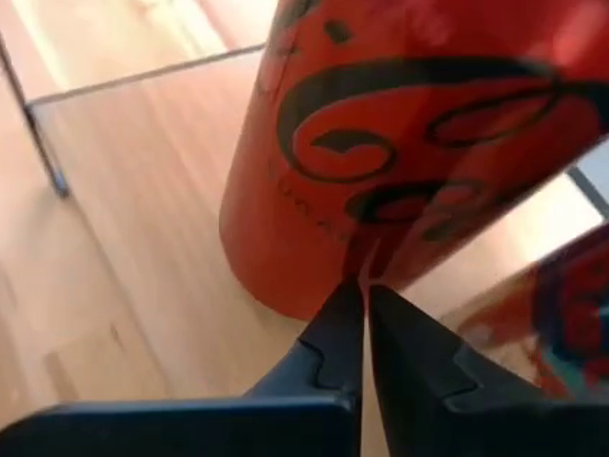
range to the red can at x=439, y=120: 72 mm
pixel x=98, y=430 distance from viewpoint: 35 mm
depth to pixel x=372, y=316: 90 mm
